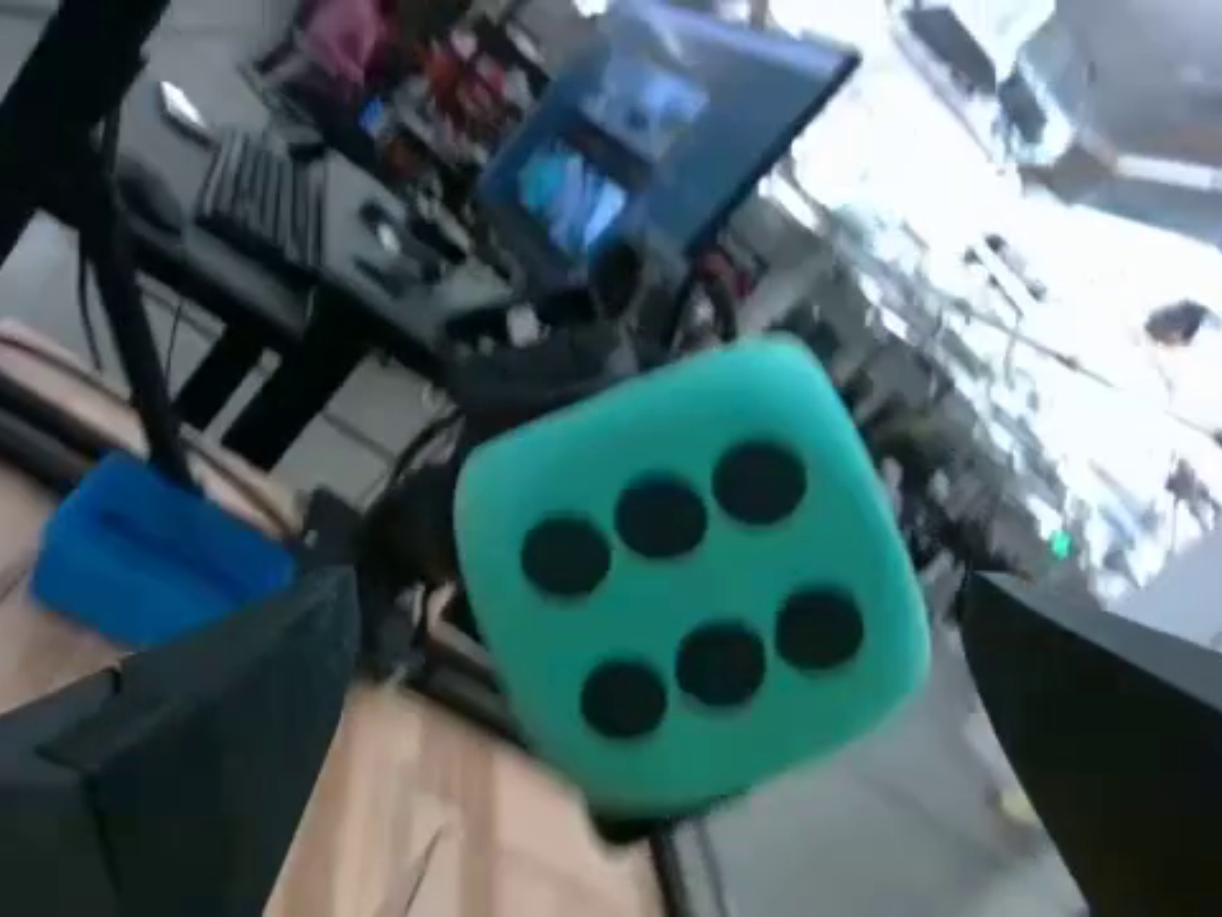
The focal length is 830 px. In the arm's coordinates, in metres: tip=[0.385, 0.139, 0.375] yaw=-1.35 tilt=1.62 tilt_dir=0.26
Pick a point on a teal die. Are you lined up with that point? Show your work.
Teal die: at (686, 564)
Going straight down, the gripper lands: below the image
Error right in the image ~ 0.017 m
Error up in the image ~ 0.046 m
Image right, in the arm's axes = (cos(yaw), sin(yaw)) = (cos(-1.35), sin(-1.35)) = (0.219, -0.976)
Image up, in the arm's axes = (-sin(yaw), cos(yaw)) = (0.976, 0.219)
Move = error right * image right + error up * image up = 0.017 * (0.219, -0.976) + 0.046 * (0.976, 0.219) = (0.049, -0.007) m
Goal = tip + move = (0.385, 0.139) + (0.049, -0.007) = (0.434, 0.132) m
Length of the move = sqrt(0.049**2 + (-0.007)**2) = 0.049 m
Lined up (within 0.02 m)? 0.049 >= 0.02, so no
